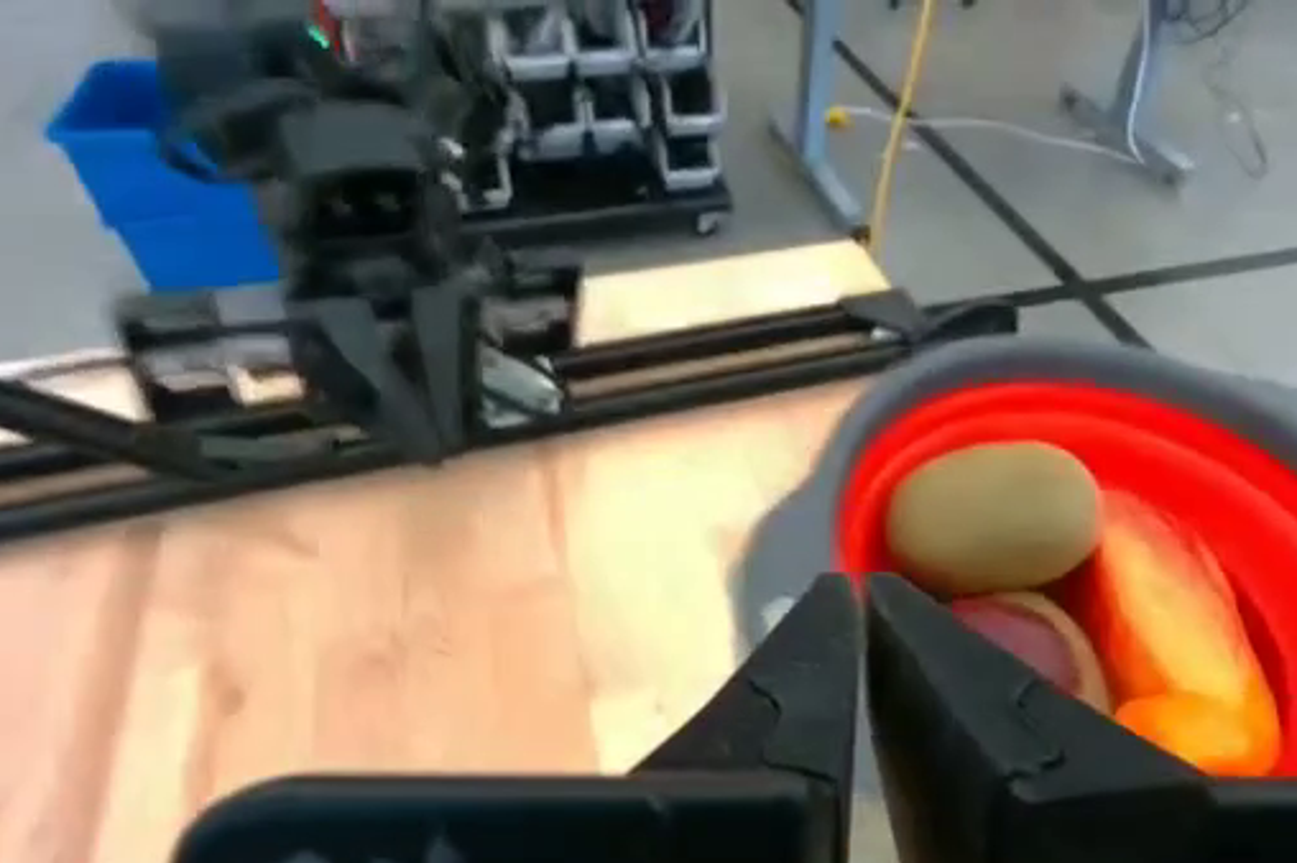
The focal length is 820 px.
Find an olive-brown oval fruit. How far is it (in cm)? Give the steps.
Position in the image: (991, 509)
Opposite edges: (886, 529), (1099, 507)
Apparent size = sqrt((1099 - 886)^2 + (529 - 507)^2) = 214 px
True size: about 6.9 cm
Depth = focal length * true size / apparent size = 820 * 6.9 / 214 = 26.4 cm
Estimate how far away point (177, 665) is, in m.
0.457
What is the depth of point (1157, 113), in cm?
312.5
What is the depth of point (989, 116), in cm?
302.1
